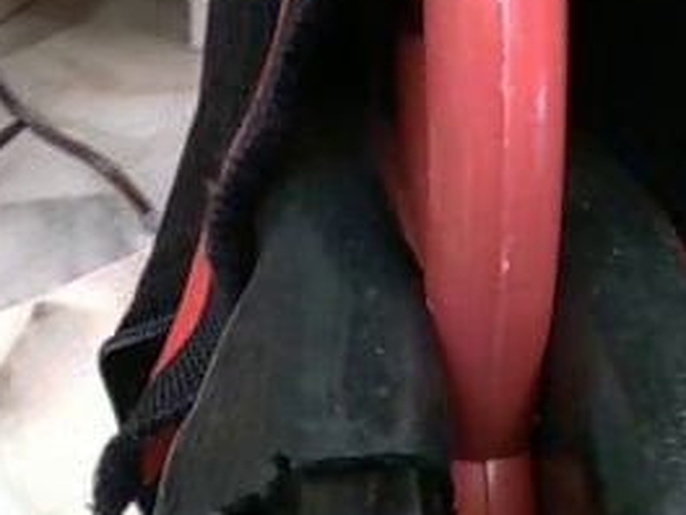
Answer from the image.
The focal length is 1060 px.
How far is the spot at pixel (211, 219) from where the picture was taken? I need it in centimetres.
8.3
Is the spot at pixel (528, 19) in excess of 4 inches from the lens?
No
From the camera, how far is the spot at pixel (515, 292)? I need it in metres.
0.064
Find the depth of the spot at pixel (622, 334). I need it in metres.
0.064
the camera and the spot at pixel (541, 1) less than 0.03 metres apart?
No
